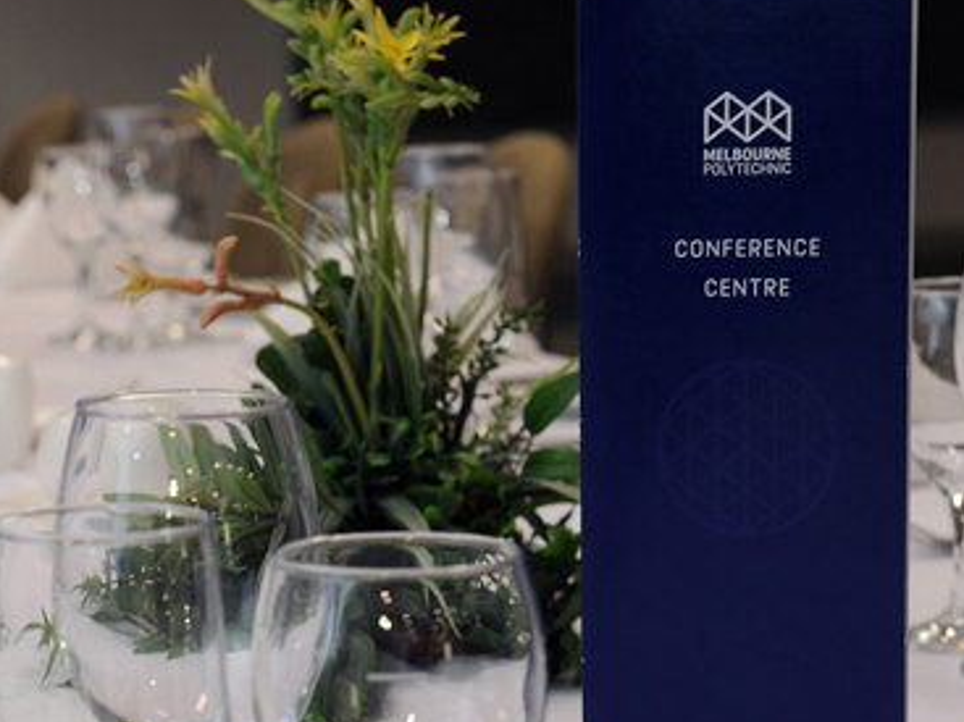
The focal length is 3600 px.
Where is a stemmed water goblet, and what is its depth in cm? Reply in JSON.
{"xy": [250, 526], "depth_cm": 92.0}
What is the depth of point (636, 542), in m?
1.006
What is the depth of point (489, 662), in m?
0.829
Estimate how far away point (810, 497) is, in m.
0.996
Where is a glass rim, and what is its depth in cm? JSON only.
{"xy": [379, 539], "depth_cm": 86.6}
